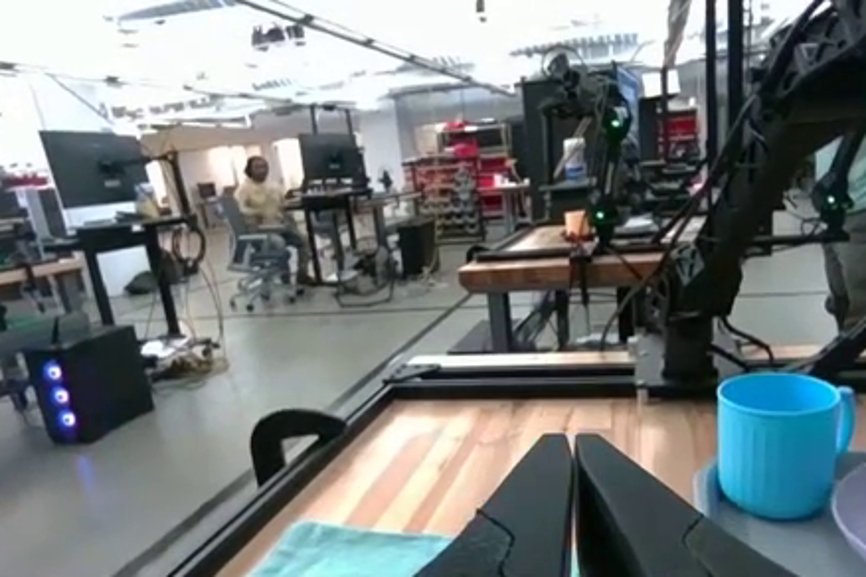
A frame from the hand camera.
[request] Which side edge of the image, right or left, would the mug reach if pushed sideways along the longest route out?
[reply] Left.
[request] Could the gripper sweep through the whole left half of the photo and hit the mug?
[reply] No.
